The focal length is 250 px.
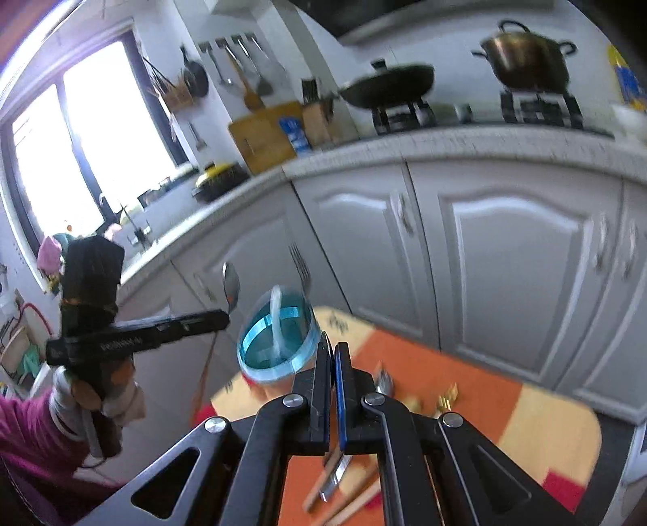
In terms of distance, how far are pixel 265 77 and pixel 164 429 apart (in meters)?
1.572

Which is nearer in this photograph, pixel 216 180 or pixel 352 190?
pixel 352 190

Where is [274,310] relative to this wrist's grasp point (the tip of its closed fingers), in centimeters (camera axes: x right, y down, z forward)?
(-7.4, -0.3, 22.0)

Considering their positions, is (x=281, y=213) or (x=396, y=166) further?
(x=281, y=213)

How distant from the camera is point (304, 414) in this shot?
3.09 inches

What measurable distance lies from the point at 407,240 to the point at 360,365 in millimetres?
367

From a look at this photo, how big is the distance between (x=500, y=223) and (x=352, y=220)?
425mm

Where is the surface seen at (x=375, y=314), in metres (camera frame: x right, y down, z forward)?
(0.202, 0.114, 1.000)

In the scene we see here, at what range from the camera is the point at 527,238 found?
351 millimetres

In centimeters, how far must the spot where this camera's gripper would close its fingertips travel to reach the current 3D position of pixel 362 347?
28.9

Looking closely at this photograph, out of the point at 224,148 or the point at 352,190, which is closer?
the point at 352,190

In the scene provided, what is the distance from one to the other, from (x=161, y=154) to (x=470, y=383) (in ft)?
4.928

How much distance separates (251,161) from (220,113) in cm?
31.0

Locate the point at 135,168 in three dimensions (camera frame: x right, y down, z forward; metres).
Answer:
(-0.987, -0.613, 0.907)

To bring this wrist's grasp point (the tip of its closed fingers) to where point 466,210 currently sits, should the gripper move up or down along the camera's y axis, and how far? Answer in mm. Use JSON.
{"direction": "up", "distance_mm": 190}

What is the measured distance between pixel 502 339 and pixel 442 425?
67.0cm

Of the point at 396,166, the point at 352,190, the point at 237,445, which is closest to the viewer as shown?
the point at 237,445

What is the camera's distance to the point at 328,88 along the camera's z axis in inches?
35.66

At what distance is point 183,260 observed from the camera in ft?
2.086

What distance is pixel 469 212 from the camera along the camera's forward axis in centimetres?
42.3

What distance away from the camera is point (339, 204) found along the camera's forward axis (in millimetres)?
705

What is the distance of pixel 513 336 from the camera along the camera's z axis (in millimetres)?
509

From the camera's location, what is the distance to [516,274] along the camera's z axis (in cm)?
41.5

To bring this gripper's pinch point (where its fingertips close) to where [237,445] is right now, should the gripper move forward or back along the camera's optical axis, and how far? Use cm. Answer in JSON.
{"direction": "back", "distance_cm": 6.5}

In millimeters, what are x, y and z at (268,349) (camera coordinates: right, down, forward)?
(-84, 92, 354)

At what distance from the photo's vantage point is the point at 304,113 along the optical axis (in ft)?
3.018

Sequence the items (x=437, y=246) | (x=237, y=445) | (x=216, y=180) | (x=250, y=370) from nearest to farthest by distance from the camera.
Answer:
(x=237, y=445)
(x=250, y=370)
(x=437, y=246)
(x=216, y=180)
